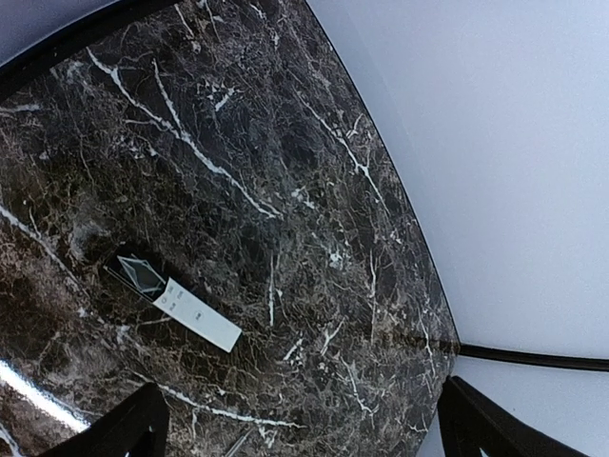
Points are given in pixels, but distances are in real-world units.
Straight-line distance, the spot at pixel [155, 408] to the spot at pixel [87, 388]?
Answer: Around 0.232 m
Which one is closer to the lens, the spot at pixel [65, 244] or the spot at pixel [407, 266], in this image?
Answer: The spot at pixel [65, 244]
What's the distance from my viewpoint to the spot at pixel [476, 324]?
Answer: Around 0.851 m
Tell which is farther away: the spot at pixel [551, 299] or the spot at pixel [155, 408].
Answer: The spot at pixel [551, 299]
Which is closer to where the photo was taken from, the spot at pixel [500, 132] or the spot at pixel [87, 388]?
Answer: The spot at pixel [87, 388]
Straight-line distance, the spot at pixel [65, 244] to the spot at pixel [551, 299]?
Answer: Around 0.925 m
How far apart, point to point, are the spot at pixel [500, 132] and the spot at pixel [476, 324]?
Answer: Around 0.626 m
